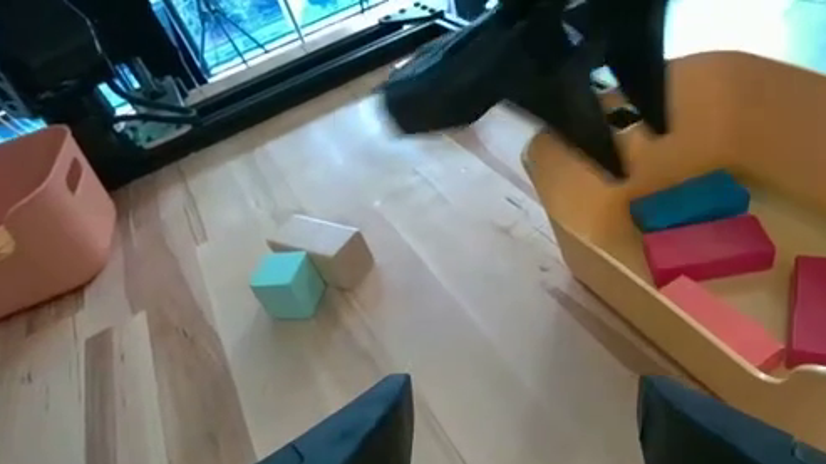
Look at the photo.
fingertips—the blue block @ (709, 198) distance? Roughly is fine.
0.25 meters, roughly.
What is the remaining forward travel for the fingers to reach the teal cube @ (285, 283)? Roughly is fine.
I'd say 0.21 meters.
Would you say the pale block @ (332, 243) is left or right of the gripper?
Left, that's it.
What distance separates the pale block @ (332, 243) from the camera? Roughly is fine.
It's roughly 0.34 meters from the lens.
distance left right from fingers to the teal cube @ (285, 283)? Roughly is fine.
Probably 0.13 meters left.
